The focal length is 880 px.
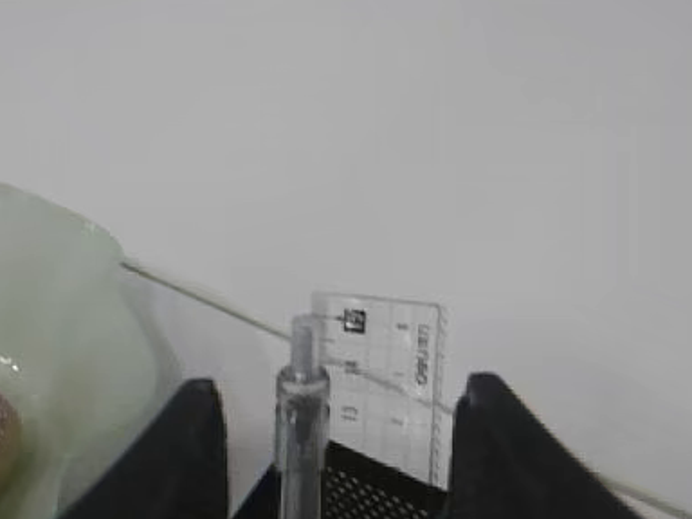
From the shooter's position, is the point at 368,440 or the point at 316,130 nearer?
the point at 368,440

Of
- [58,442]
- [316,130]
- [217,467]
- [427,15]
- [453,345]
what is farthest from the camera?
[427,15]

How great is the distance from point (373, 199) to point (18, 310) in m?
0.174

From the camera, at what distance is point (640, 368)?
0.351 metres

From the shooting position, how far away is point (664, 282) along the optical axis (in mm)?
387

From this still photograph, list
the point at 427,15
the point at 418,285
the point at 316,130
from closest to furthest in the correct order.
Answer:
the point at 418,285 < the point at 316,130 < the point at 427,15

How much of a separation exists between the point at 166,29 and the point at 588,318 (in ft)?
1.121

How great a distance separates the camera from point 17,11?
58.9cm

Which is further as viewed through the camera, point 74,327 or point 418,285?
point 418,285

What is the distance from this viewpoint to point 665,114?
1.603 ft

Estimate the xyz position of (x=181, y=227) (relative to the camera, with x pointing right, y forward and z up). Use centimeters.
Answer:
(-7.8, 41.7, 1.5)

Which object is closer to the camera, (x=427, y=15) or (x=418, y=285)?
(x=418, y=285)

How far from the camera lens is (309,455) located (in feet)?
0.556

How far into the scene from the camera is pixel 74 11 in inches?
23.25

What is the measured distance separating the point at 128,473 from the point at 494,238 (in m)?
0.331

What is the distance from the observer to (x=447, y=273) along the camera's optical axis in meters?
0.393

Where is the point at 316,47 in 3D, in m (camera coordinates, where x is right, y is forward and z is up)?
(-0.019, 0.549, 0.133)

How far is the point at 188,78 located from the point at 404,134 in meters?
0.139

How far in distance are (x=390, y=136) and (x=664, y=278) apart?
0.161 metres

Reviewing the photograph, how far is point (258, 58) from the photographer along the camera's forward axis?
53.9 cm

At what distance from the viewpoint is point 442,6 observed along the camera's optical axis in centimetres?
59.4

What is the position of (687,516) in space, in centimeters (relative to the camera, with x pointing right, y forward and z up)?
(11.4, 30.3, -8.6)

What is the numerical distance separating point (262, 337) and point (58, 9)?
1.123 feet
